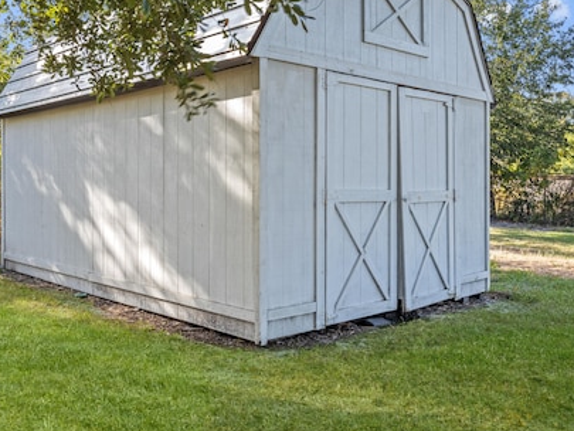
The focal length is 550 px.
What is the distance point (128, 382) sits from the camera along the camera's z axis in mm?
3408

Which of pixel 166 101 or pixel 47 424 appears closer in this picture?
pixel 47 424

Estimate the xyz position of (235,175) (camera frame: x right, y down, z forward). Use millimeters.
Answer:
(-412, -327, 4419)

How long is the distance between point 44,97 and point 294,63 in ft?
12.1

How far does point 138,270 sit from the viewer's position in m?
5.46

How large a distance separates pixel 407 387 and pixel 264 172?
180 cm

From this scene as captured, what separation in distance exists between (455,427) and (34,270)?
5.96m

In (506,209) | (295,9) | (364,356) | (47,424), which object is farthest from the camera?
(506,209)

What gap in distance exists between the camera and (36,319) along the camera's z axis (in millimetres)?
4905

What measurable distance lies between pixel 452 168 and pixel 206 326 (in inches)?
125

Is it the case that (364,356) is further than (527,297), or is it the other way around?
(527,297)

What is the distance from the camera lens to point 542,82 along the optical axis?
56.4 ft

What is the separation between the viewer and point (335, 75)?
15.5ft

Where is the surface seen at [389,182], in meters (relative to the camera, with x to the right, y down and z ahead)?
(0.96, -0.32, 5.28)

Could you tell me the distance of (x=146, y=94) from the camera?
5.29 m

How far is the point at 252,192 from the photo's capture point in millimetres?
4250

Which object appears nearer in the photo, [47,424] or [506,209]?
[47,424]

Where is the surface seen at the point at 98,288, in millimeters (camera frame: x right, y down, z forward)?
(-2071, 797, 6039)

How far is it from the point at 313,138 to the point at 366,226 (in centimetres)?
101

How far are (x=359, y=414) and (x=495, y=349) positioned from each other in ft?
5.84

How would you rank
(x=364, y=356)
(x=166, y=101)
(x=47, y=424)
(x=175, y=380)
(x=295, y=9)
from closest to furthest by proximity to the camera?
1. (x=295, y=9)
2. (x=47, y=424)
3. (x=175, y=380)
4. (x=364, y=356)
5. (x=166, y=101)

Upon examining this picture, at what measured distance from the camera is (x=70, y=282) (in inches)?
257

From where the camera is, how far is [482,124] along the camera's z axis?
6.56 m
